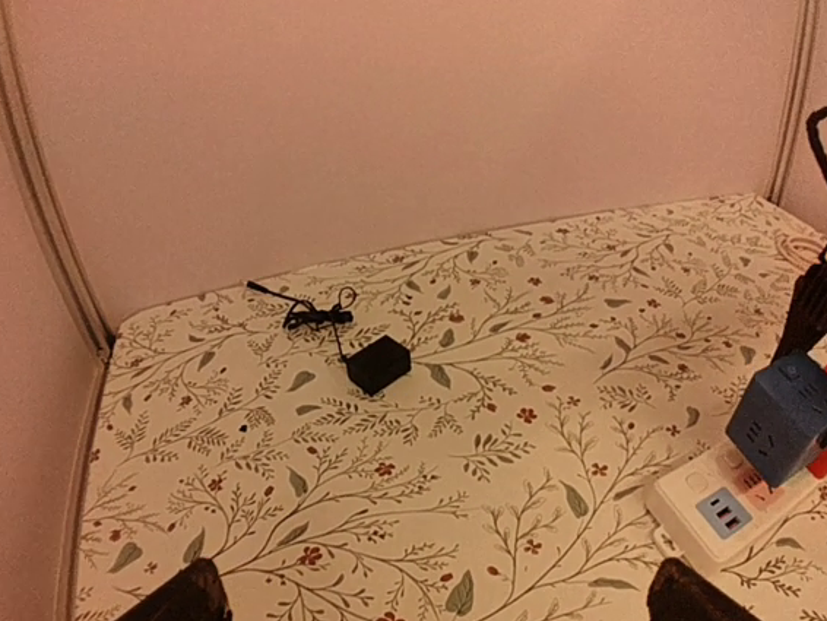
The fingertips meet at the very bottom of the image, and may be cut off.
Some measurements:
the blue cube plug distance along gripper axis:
152 mm.
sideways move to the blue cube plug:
219 mm right.
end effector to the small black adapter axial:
328 mm.
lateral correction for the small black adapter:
Left.
